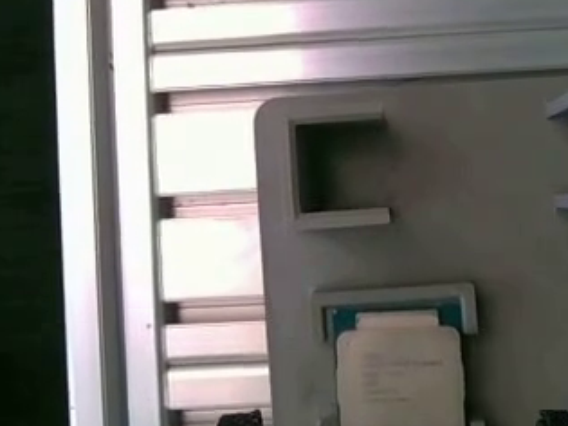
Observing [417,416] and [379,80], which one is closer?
[417,416]

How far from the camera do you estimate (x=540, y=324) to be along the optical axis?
0.836 ft

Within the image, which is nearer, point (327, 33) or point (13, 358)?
point (327, 33)

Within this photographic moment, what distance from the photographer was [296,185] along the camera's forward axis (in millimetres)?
226

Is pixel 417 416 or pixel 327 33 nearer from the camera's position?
pixel 417 416

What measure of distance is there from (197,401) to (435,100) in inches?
5.65

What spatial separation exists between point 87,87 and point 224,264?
86mm

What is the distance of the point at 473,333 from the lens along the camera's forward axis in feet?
0.805

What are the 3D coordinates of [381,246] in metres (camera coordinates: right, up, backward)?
(0.036, -0.012, -0.261)

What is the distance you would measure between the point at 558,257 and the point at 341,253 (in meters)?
0.079

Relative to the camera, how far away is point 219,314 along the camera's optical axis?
27.9 cm

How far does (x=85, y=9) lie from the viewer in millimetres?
278

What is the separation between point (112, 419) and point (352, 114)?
0.151m

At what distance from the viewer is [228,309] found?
278 millimetres

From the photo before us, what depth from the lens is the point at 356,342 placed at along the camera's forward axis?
0.248 meters

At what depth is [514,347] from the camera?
0.256 meters

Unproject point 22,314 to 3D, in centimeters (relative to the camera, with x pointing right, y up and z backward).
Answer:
(-40.4, -15.6, -117.1)
